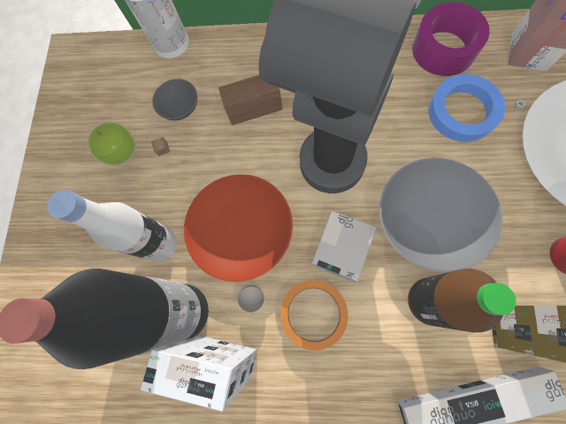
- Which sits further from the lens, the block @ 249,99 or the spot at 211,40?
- The spot at 211,40 is farther.
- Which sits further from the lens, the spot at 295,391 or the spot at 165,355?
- The spot at 295,391 is farther.
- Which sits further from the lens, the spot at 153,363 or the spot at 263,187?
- The spot at 263,187 is farther.
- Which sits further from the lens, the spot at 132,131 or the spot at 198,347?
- The spot at 132,131 is farther.
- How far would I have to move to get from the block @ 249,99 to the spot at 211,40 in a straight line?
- I get 204 mm.
